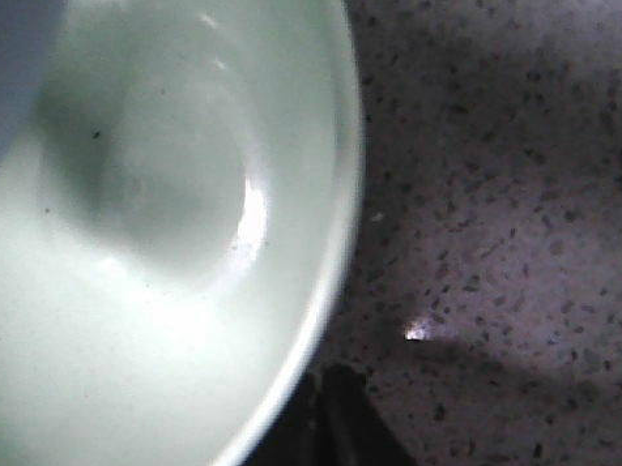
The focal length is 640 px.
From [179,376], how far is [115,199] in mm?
45

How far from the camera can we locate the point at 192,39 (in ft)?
0.468

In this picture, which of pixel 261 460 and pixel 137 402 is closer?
pixel 261 460

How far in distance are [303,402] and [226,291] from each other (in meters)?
0.047

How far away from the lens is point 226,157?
143mm

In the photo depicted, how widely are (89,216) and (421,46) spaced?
0.085 meters

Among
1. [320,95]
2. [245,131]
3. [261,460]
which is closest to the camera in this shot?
[261,460]

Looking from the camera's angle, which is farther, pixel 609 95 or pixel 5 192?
pixel 5 192

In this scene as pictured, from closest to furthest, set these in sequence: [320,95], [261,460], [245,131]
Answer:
[261,460], [320,95], [245,131]

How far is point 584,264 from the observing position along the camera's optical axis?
0.126 m

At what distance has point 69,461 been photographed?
12.7 cm

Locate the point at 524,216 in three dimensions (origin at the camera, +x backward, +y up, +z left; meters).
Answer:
(-0.130, 0.003, -0.043)

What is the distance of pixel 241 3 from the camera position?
0.429 feet

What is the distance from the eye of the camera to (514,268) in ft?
0.425

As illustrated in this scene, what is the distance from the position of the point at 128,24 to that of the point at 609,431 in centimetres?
13.2

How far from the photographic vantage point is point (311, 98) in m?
0.123

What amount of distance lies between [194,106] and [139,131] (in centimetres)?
1.5

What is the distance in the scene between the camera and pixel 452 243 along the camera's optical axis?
133 mm

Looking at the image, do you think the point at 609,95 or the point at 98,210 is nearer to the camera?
the point at 609,95

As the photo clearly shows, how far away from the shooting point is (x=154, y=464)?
117mm

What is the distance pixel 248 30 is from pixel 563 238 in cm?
7.5

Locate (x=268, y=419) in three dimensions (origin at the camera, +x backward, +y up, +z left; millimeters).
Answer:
(-92, -27, 6)

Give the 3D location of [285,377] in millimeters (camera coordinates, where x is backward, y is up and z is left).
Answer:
(-91, -21, 4)
